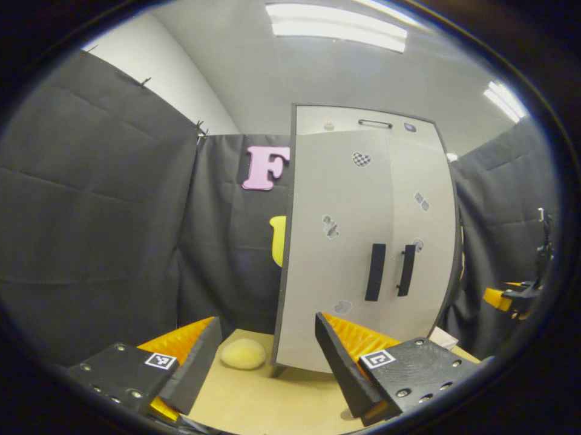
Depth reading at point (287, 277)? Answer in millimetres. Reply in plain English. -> The camera is 508mm from point (287, 277).
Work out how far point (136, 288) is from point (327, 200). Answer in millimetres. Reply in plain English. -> About 955mm apart.
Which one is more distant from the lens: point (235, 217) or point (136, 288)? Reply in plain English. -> That would be point (235, 217).
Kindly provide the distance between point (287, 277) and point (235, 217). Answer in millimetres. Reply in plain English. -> Approximately 670mm.
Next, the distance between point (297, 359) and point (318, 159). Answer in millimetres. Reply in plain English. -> Estimated: 712mm.
